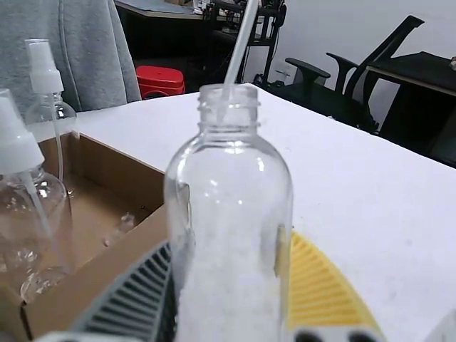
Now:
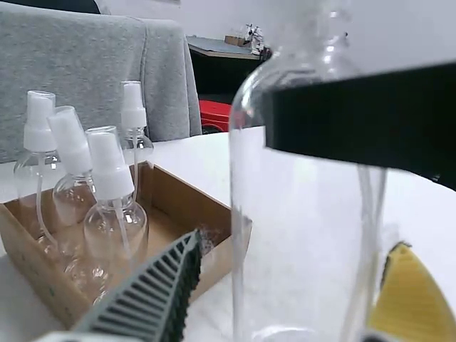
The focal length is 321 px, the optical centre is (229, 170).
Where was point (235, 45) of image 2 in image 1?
[176, 4]
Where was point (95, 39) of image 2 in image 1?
out of view
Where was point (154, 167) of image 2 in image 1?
[81, 136]
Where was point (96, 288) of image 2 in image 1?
[23, 272]
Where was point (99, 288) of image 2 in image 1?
[26, 271]
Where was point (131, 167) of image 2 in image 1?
[51, 137]
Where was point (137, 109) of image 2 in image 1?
[49, 71]
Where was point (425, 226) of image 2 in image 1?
[360, 176]
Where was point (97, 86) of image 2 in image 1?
[9, 50]
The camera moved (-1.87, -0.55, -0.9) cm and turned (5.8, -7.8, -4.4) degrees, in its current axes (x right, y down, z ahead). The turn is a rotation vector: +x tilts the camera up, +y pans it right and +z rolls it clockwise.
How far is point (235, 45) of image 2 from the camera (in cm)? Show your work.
Same point in image 1: (176, 4)
Lens distortion: small
With the camera's turn undone = (176, 4) rotated by (-5.8, 7.8, 4.4) degrees = (232, 43)
Shift in x = 232 - 235 = -3 px, too small to triangulate
Depth ≈ 198.1 cm
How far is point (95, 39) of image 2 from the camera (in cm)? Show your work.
Same point in image 1: out of view, so can't triangulate
Depth ≈ 40.9 cm
